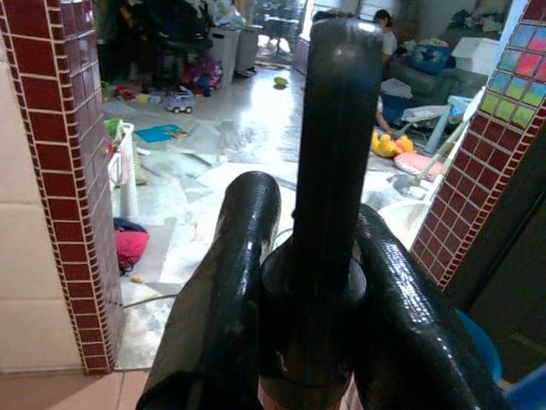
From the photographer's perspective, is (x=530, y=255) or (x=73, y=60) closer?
(x=73, y=60)

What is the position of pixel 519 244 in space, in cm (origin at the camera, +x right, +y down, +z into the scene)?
(59.9, 10.4, 85.2)

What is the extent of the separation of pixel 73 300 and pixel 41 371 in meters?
0.282

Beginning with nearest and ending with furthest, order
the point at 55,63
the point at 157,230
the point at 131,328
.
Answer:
the point at 55,63
the point at 131,328
the point at 157,230

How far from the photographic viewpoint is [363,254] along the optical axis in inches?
2.80

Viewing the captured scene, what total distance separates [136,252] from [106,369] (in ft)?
1.351

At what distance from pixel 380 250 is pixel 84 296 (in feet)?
2.597

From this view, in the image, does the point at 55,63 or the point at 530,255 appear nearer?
the point at 55,63

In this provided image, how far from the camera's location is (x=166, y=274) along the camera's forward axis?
1.181 metres

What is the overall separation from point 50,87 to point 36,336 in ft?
1.893

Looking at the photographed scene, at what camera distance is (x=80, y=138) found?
21.91 inches

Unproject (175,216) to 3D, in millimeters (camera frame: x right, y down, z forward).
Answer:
(-418, 59, 1459)

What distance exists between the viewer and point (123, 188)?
4.139 ft

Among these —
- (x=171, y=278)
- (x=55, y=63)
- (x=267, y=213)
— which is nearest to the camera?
(x=267, y=213)

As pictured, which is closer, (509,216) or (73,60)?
(73,60)

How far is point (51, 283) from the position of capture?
0.691 meters

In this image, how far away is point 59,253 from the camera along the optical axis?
0.651 metres

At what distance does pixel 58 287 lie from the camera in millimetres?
698

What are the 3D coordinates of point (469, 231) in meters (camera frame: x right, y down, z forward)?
(0.483, 0.073, 0.862)

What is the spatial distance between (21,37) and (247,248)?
555 mm

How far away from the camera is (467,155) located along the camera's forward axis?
88.7cm

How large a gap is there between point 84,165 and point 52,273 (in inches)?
9.87

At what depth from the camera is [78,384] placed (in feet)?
2.746
